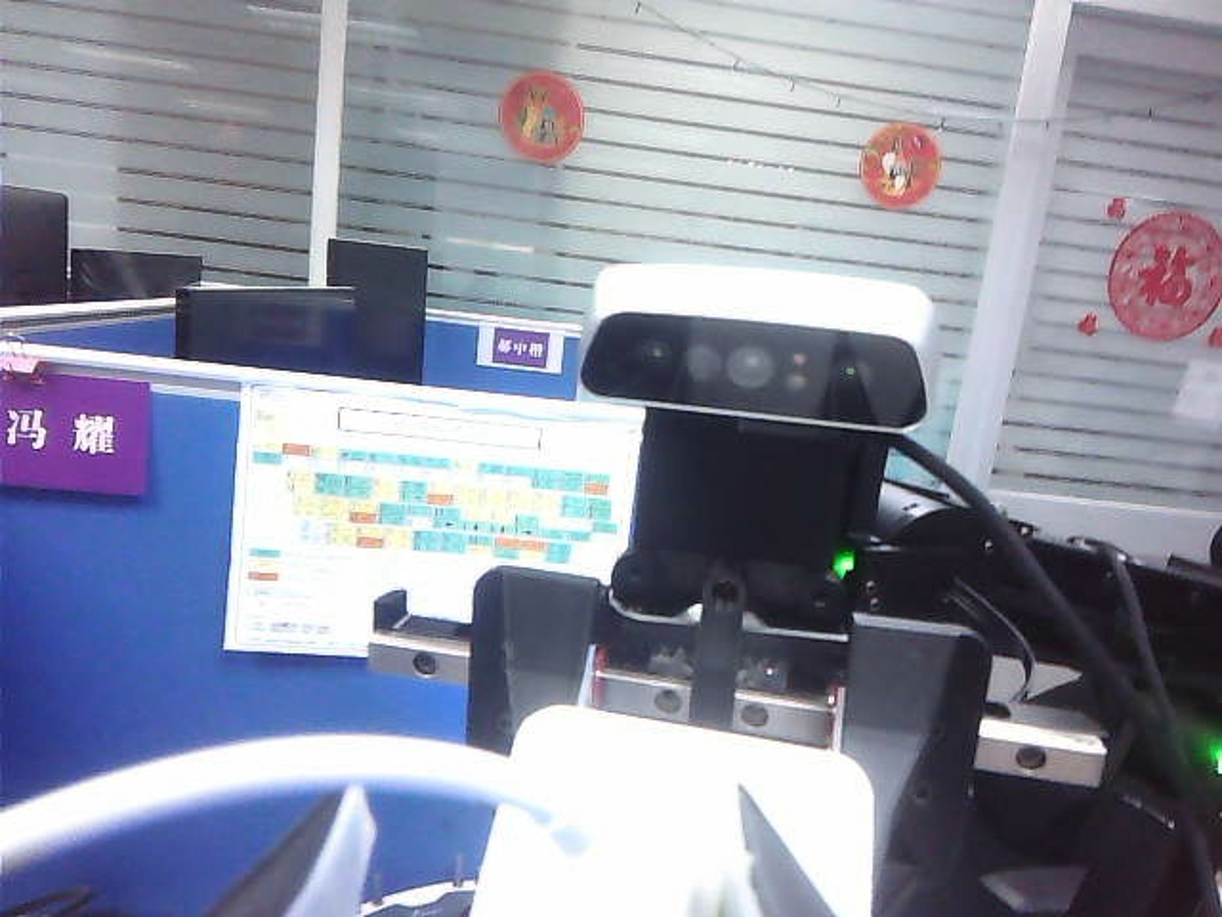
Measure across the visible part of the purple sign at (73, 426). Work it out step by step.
Physical size ≈ 7.4 cm
Edges: (69, 490), (77, 378)
Apparent size = √((77 − 69)² + (490 − 378)²) = 112 px
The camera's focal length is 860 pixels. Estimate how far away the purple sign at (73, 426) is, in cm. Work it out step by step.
Distance = focal length × physical size ÷ apparent size = 860 × 7.4 ÷ 112 = 56.8 cm
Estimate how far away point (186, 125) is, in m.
1.425
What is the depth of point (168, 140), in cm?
142.9
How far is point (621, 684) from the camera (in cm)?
18.2
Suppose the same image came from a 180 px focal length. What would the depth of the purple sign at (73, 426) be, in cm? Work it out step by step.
Distance = focal length × physical size ÷ apparent size = 180 × 7.4 ÷ 112 = 11.9 cm
